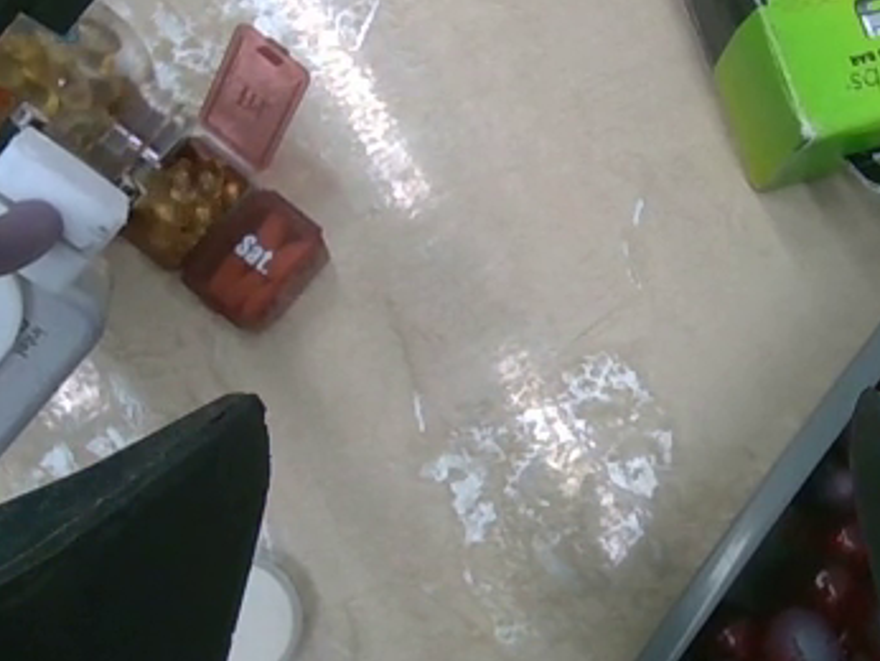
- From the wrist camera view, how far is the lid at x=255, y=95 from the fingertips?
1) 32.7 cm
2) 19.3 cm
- 2)
